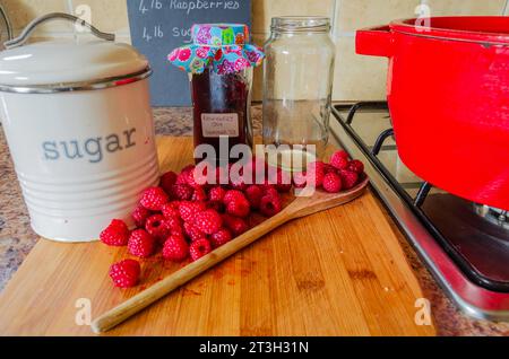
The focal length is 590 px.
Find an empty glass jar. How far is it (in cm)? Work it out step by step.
Location: (299, 87)
Edge pixels: (295, 169), (301, 17)
Size in pixels = sqrt((301 - 295)^2 + (169 - 17)^2) = 152 px
Real size: about 18.4 cm
Distance from the camera = focal length * real size / size in pixels = 590 * 18.4 / 152 = 71.4 cm
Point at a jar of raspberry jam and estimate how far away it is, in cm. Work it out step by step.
Location: (220, 85)
Edge pixels: (216, 24), (225, 160)
Size in pixels = sqrt((225 - 216)^2 + (160 - 24)^2) = 136 px
Real size: about 13.7 cm
Distance from the camera = focal length * real size / size in pixels = 590 * 13.7 / 136 = 59.4 cm
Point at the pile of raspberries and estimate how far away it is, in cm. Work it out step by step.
Location: (210, 210)
Edge pixels: (106, 244), (357, 160)
Size in pixels = sqrt((357 - 106)^2 + (244 - 160)^2) = 265 px
Real size: about 22.6 cm
Distance from the camera = focal length * real size / size in pixels = 590 * 22.6 / 265 = 50.3 cm
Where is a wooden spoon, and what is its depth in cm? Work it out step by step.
Location: (223, 254)
Edge pixels: (92, 326), (365, 177)
Size in pixels = sqrt((365 - 92)^2 + (326 - 177)^2) = 311 px
Real size: about 24.3 cm
Distance from the camera = focal length * real size / size in pixels = 590 * 24.3 / 311 = 46.1 cm
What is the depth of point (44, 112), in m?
0.441
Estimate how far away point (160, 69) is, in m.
0.769
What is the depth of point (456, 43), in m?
0.427
